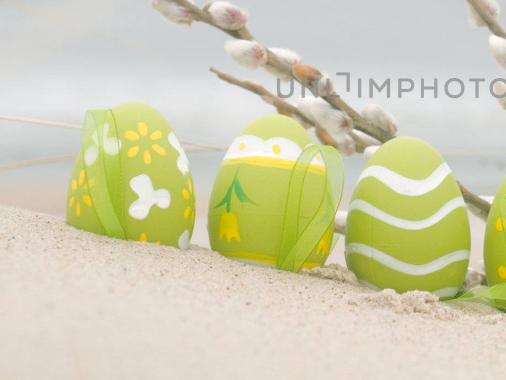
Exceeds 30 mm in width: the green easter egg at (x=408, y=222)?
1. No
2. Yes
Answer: 2. Yes
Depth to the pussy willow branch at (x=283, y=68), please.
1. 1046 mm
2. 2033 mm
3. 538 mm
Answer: 3. 538 mm
